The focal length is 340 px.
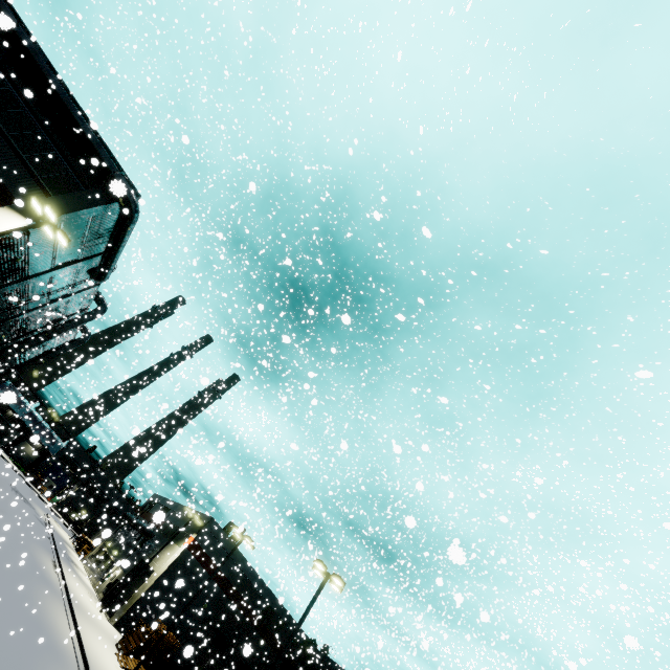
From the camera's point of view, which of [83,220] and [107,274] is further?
[107,274]

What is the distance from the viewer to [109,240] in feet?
71.6

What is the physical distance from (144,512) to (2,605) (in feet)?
129

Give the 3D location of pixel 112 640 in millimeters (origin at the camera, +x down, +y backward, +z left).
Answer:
(22859, -25094, 16664)

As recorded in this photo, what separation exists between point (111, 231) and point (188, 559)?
3138cm

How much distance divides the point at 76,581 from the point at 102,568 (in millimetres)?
12222

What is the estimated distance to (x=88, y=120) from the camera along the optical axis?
62.6 ft

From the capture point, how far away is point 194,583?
33.9 metres

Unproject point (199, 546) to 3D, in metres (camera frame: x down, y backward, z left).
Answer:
(22.15, -35.00, 14.16)

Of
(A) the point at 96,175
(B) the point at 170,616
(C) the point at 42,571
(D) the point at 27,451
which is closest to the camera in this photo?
(A) the point at 96,175

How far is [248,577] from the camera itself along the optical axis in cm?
3728

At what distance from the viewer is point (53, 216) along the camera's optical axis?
1545 cm

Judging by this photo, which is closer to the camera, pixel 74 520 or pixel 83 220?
pixel 83 220

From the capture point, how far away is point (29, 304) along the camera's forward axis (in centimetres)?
2677

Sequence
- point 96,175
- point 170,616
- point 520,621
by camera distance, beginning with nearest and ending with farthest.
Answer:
point 520,621
point 96,175
point 170,616

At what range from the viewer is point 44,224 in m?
16.0

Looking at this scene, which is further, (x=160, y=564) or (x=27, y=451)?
(x=27, y=451)

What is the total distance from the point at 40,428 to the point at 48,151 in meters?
86.5

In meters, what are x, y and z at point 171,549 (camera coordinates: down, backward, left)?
(22.75, -35.59, 17.41)

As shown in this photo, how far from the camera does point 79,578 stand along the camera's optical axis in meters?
32.6

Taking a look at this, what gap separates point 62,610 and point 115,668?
495cm

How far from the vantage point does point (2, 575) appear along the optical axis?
1723 centimetres

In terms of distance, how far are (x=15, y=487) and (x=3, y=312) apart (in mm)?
36794
